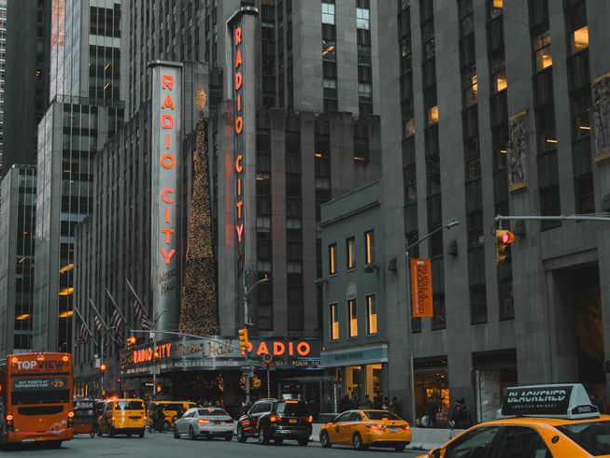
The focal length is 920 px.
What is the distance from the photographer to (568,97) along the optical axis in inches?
1454

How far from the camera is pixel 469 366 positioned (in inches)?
1667

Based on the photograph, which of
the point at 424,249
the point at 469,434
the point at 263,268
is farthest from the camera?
the point at 263,268

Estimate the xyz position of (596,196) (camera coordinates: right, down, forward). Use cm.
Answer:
(1107, -122, 3503)

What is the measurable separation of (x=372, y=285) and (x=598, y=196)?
18.2 m

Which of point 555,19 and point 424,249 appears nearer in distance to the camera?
point 555,19

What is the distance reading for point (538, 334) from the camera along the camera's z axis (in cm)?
3789

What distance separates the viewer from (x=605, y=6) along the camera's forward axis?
115 feet

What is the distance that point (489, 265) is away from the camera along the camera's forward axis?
4122 cm

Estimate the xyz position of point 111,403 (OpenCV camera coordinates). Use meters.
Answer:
(-9.48, 8.54, 45.02)

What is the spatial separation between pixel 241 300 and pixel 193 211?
8.82 meters

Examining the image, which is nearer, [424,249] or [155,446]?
[155,446]

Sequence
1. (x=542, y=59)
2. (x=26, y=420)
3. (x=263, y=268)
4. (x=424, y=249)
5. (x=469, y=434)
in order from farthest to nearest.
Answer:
(x=263, y=268)
(x=424, y=249)
(x=542, y=59)
(x=26, y=420)
(x=469, y=434)

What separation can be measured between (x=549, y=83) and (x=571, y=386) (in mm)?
29559

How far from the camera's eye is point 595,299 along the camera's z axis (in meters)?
38.0

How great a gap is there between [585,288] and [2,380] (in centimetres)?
2350

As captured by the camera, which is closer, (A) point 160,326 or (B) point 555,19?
(B) point 555,19

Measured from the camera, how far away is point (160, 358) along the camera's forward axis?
236ft

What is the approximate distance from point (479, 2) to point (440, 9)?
362 cm

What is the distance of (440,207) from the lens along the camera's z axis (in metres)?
45.5

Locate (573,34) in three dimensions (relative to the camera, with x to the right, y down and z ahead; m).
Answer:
(10.83, -7.87, 37.25)

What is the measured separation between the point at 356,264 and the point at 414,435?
18698mm

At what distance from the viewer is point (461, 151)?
144 feet
